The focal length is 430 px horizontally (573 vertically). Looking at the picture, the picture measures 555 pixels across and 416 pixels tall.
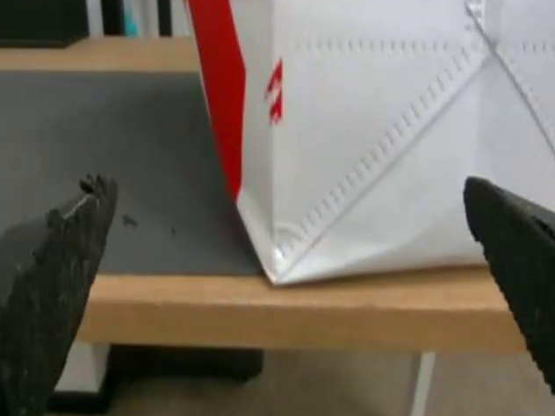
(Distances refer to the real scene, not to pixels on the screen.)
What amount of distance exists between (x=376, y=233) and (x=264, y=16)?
110 millimetres

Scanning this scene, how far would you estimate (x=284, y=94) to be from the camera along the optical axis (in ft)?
0.716

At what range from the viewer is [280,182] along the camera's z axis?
232 millimetres

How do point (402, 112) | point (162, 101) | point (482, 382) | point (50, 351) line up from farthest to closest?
point (482, 382), point (162, 101), point (402, 112), point (50, 351)

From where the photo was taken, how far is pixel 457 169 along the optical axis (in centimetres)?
24.0

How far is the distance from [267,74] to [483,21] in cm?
11.1

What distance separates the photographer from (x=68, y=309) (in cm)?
9.8

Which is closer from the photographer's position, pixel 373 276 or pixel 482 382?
pixel 373 276

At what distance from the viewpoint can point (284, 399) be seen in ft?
4.035

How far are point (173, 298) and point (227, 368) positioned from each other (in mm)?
1061

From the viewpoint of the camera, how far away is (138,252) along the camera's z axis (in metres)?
0.277

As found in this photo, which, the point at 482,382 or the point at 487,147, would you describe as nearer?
the point at 487,147

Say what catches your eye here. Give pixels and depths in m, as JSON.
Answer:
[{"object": "bag", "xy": [408, 51], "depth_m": 0.217}]

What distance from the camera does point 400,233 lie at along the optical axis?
0.248 meters

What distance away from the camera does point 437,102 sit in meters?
0.226

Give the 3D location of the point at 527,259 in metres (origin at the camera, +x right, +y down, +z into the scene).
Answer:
(0.059, 0.009, 0.102)

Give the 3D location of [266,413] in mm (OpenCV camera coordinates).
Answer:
(-31, 427, 1192)

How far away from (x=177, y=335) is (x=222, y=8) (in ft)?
0.471
